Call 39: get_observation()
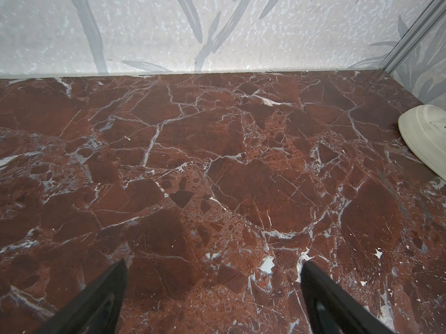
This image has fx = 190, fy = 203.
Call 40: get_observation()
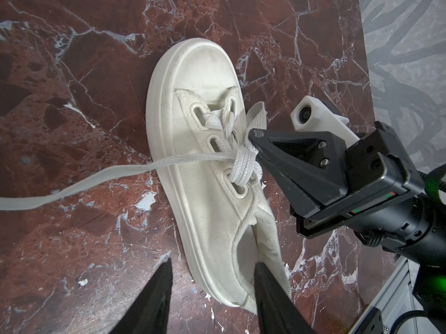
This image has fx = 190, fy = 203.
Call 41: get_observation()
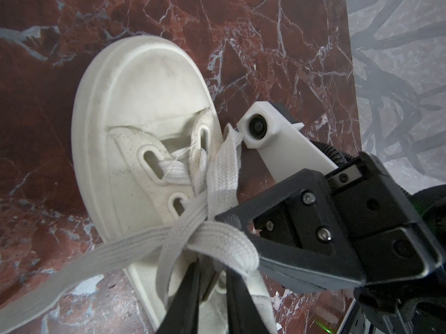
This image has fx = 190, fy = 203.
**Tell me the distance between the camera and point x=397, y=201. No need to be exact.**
0.11 meters

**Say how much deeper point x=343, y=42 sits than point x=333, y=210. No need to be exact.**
0.29 meters

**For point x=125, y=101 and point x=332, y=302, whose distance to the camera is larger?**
point x=332, y=302

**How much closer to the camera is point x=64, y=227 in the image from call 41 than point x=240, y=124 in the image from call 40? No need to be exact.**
0.07 meters

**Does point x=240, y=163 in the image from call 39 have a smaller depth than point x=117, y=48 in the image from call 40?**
no

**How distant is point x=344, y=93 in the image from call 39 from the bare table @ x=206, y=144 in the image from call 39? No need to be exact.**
0.38 meters

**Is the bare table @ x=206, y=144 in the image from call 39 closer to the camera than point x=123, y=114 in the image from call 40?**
no

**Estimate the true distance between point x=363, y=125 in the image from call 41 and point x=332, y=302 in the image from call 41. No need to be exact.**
0.41 meters

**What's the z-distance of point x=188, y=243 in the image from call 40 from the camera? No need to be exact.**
0.18 meters

